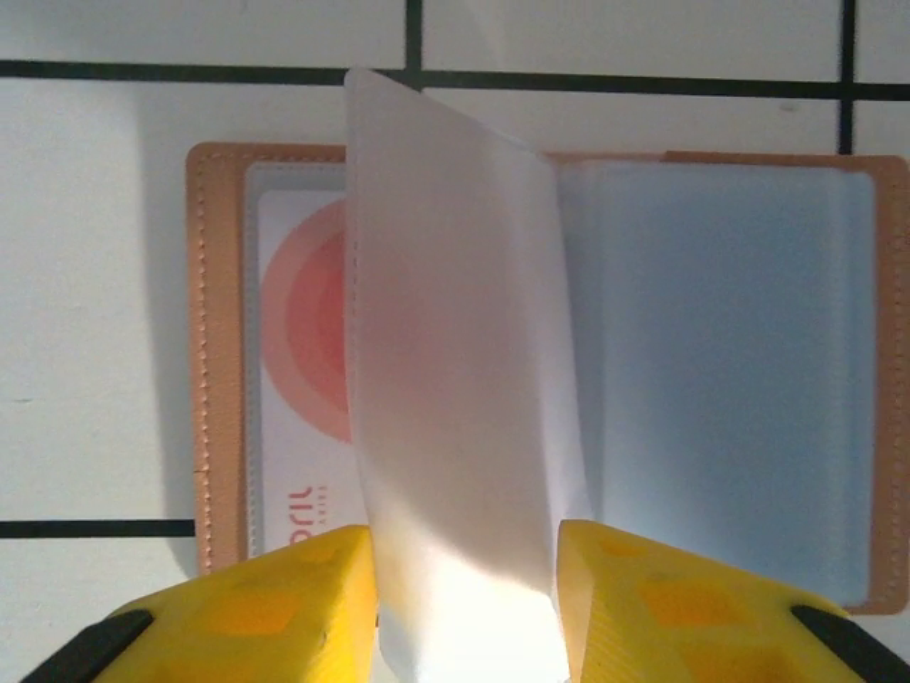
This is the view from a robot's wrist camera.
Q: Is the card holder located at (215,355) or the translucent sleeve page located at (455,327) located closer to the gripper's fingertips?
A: translucent sleeve page
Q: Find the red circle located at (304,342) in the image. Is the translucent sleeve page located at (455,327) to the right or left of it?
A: right
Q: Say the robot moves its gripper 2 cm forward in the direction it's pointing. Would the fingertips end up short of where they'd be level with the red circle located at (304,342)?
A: Yes
